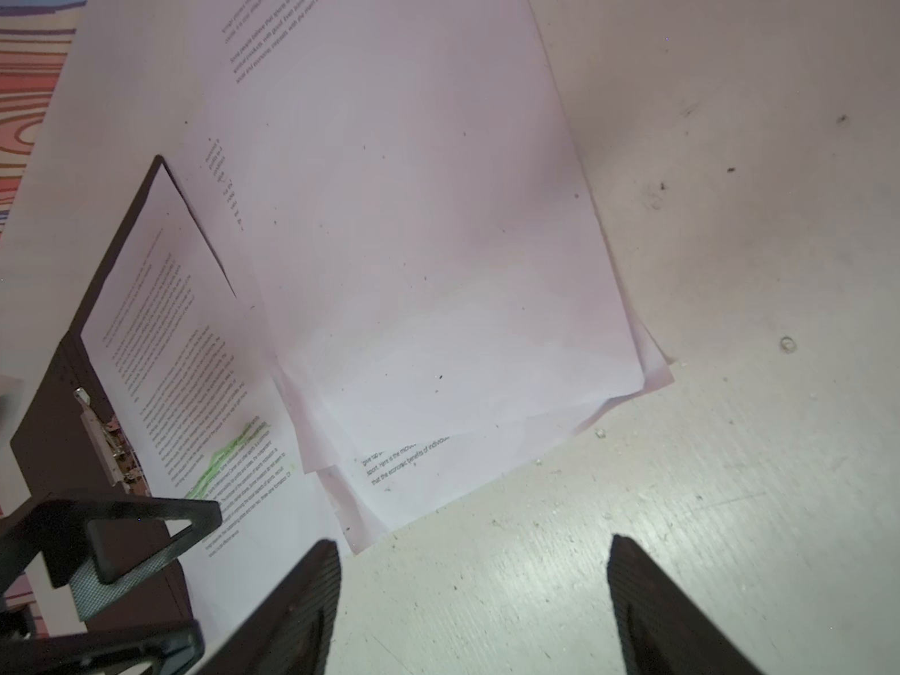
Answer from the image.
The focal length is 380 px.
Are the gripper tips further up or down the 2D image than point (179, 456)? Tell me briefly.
The gripper tips are further down in the 2D image.

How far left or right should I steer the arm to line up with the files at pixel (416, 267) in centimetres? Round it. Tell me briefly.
3 cm left, approximately.

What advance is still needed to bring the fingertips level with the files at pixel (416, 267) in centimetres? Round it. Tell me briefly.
Approx. 14 cm.

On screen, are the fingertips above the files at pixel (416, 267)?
No.

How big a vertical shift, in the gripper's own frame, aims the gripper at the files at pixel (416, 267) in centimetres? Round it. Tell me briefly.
Target offset 3 cm up.

